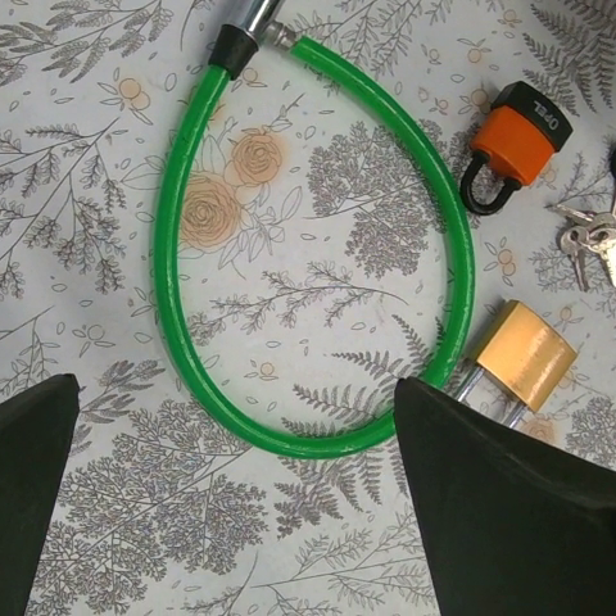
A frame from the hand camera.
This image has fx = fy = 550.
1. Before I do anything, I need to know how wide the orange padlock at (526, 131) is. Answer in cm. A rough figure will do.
About 4 cm, judging by the image.
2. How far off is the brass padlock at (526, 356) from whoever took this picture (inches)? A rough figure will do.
It's about 13 in away.
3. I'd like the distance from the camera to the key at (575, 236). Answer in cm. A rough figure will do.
The depth is 34 cm.
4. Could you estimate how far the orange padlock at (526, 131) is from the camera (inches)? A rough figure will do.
The camera is 12 in from the orange padlock at (526, 131).
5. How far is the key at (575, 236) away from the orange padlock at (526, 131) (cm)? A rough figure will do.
Around 8 cm, point to point.
